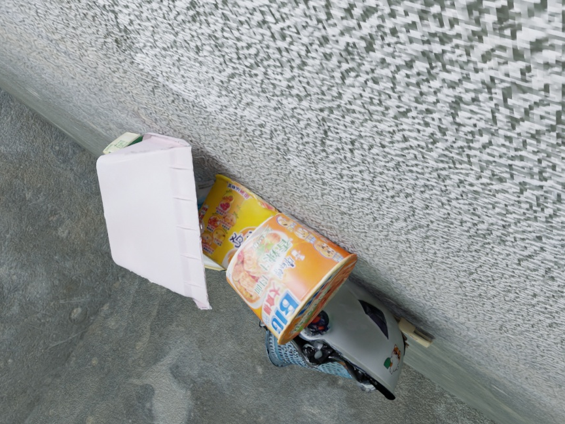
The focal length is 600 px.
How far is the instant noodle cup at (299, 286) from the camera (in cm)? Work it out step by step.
Opposite edges: (350, 253), (278, 343)
Actual span ≈ 15.0 cm
Span in the image = √((350 − 278)² + (343 − 253)²) = 115 px
Depth = focal length × actual span ÷ span in the image = 600 × 15.0 ÷ 115 = 78.3 cm
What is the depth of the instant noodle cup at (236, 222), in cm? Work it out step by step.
Opposite edges: (256, 194), (206, 267)
Actual span ≈ 12.9 cm
Span in the image = √((256 − 206)² + (267 − 194)²) = 88 px
Depth = focal length × actual span ÷ span in the image = 600 × 12.9 ÷ 88 = 88.0 cm
